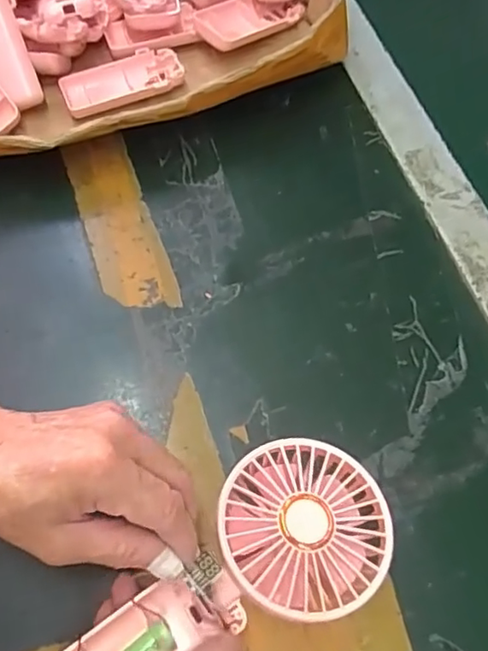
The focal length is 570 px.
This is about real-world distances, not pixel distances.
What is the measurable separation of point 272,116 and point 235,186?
0.074 m

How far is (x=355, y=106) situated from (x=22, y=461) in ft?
1.227

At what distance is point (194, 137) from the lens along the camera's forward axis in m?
0.448

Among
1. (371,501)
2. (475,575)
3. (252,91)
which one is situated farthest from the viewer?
(252,91)

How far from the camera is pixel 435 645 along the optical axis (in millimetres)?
314

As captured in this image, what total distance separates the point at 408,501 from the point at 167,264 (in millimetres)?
217

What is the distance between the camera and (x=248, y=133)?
1.490 feet

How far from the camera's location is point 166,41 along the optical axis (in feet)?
1.528

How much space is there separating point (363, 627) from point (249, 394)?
0.142 meters

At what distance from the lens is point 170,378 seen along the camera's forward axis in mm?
360

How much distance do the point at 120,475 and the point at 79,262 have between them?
0.682ft

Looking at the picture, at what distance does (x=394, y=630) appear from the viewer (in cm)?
31.3

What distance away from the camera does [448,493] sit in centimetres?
34.9

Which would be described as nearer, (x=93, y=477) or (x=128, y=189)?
(x=93, y=477)

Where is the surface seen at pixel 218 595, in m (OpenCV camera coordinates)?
(-0.014, 0.134, 0.283)

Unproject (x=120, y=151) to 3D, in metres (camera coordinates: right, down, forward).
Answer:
(-0.098, -0.136, 0.438)

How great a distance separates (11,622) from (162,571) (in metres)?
0.111

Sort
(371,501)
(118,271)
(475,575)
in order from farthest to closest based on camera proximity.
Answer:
1. (118,271)
2. (475,575)
3. (371,501)

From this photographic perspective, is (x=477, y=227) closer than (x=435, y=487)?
No

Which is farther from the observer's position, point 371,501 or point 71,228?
point 71,228

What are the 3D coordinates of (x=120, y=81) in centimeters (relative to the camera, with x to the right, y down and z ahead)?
(-10.1, -19.5, 44.9)

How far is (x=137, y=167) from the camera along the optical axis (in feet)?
1.420

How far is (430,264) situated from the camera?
1.351ft
